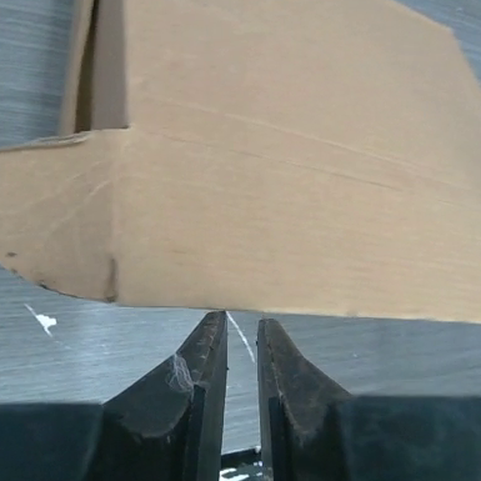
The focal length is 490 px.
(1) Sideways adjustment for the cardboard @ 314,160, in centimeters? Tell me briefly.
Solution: It comes to 3.1 cm to the right.
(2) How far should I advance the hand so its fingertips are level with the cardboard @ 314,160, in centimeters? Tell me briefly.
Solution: Still 8.1 cm.
